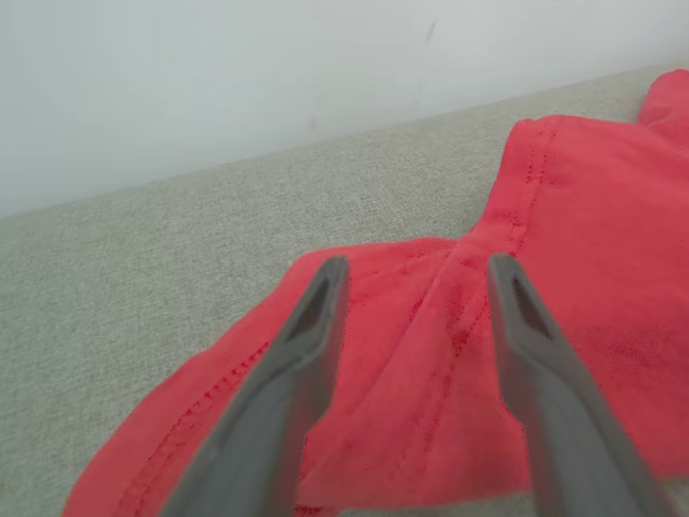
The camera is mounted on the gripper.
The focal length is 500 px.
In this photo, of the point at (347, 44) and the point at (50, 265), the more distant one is the point at (347, 44).
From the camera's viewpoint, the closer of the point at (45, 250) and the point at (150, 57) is the point at (45, 250).
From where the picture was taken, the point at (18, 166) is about 42.5 cm away.
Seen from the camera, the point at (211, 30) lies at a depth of 39.4 cm.
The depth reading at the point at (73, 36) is 37.4 cm.
